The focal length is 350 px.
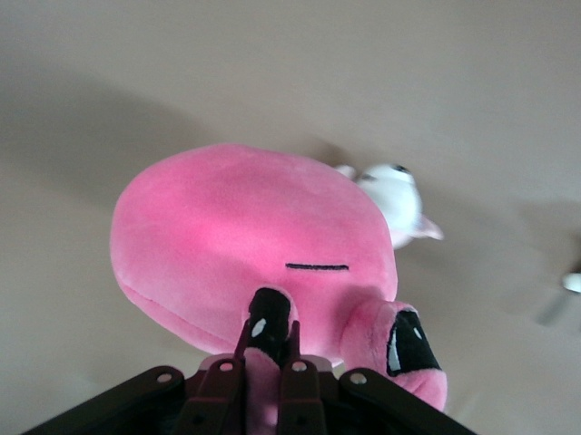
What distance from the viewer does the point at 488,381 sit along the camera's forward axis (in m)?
0.84

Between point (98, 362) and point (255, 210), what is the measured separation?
1.887 feet

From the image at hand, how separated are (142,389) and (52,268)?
0.52 m

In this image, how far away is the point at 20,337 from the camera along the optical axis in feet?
1.81

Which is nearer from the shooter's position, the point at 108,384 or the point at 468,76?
the point at 468,76

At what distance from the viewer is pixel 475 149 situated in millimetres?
589

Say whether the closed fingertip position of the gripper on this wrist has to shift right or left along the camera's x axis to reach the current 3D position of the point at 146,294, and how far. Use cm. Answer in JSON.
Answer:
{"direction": "left", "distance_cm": 6.1}

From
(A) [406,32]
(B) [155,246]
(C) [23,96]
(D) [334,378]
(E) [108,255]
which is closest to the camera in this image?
(D) [334,378]

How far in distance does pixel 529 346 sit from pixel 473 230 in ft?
1.29

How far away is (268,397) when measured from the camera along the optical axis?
0.361 ft

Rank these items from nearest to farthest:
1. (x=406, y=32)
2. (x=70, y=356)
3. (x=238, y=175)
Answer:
(x=238, y=175), (x=406, y=32), (x=70, y=356)

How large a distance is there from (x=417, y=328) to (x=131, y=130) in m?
0.45

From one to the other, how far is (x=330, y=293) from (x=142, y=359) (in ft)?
1.84

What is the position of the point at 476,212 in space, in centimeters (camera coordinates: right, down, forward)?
(33.4, -1.6, 63.9)

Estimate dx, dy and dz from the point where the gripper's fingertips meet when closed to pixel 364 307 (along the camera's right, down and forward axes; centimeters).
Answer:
(4.5, -2.0, 0.9)

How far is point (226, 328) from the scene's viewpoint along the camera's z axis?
0.547 feet

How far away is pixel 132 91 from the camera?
0.45m

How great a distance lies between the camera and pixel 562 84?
0.57 meters

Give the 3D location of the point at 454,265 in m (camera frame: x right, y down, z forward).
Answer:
(0.311, 0.086, 0.677)

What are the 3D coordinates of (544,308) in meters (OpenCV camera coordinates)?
(0.560, 0.195, 0.778)

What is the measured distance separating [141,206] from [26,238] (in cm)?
43.4

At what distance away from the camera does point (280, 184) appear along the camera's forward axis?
0.20m

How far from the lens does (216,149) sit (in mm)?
211

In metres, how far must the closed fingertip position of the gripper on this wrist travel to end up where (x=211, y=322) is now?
0.03

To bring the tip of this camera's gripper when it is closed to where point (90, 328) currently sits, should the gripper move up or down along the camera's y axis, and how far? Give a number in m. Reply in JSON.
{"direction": "down", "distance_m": 0.113}

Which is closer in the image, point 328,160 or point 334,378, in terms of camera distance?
point 334,378

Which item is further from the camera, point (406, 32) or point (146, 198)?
point (406, 32)
